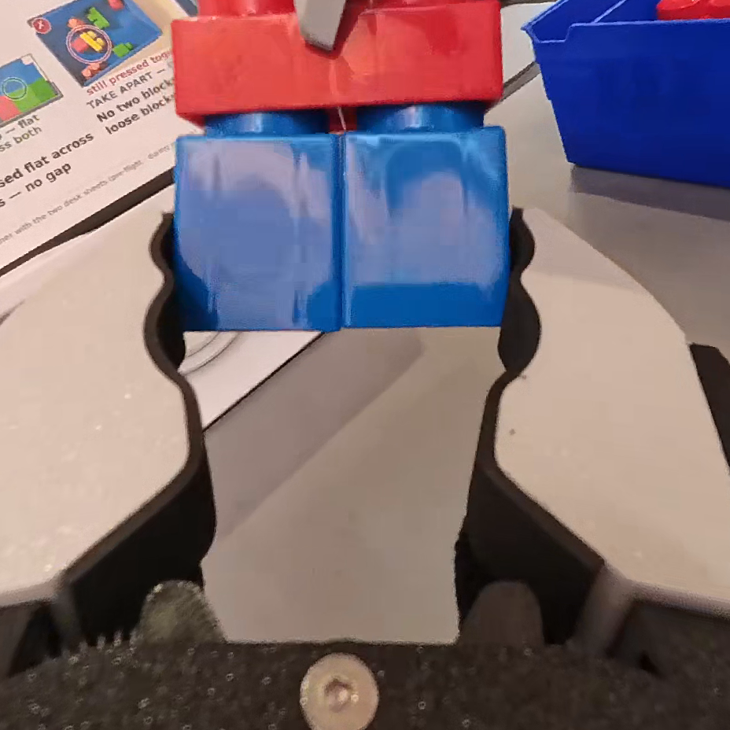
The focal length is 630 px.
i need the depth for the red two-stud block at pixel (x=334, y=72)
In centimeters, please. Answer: 11.0 centimeters
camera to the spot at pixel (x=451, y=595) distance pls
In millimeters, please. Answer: 251 millimeters
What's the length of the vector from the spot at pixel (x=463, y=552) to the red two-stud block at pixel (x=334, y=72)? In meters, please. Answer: 0.197 meters
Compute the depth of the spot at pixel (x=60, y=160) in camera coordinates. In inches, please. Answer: 10.1 inches
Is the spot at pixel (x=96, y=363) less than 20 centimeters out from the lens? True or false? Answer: true
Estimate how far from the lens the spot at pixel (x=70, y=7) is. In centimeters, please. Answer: 25.8 centimeters
